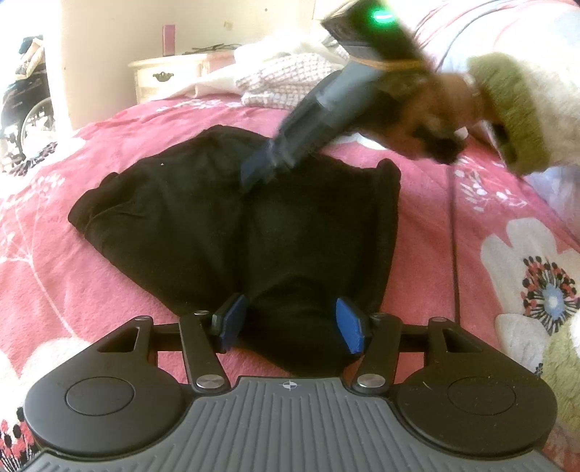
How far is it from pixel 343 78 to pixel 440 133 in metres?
0.098

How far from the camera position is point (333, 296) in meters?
0.162

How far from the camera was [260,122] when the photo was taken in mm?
410

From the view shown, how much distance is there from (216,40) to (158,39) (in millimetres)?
302

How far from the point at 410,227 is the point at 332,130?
0.120 meters

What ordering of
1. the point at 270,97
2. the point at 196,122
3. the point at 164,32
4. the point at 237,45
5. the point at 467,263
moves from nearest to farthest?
the point at 467,263
the point at 196,122
the point at 270,97
the point at 164,32
the point at 237,45

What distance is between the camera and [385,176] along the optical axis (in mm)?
247

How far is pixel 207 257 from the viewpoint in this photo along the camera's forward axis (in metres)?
0.182

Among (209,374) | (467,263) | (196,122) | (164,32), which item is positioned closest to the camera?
(209,374)

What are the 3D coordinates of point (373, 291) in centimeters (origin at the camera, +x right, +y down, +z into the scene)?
(5.1, 3.1, 16.6)

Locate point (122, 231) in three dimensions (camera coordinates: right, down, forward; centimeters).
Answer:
(-13.7, -0.8, 18.9)

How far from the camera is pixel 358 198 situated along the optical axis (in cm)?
23.1

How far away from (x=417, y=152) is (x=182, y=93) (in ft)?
1.649

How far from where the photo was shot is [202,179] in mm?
243

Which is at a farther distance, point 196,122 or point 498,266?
point 196,122

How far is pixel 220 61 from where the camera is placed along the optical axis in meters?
0.847

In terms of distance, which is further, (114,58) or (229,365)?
(114,58)

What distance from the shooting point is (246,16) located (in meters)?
0.953

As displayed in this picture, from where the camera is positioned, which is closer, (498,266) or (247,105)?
(498,266)

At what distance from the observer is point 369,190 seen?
240 millimetres

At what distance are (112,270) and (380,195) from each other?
0.762ft

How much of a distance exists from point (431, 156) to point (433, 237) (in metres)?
0.075

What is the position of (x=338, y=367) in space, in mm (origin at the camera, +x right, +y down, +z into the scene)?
(25, 68, 135)
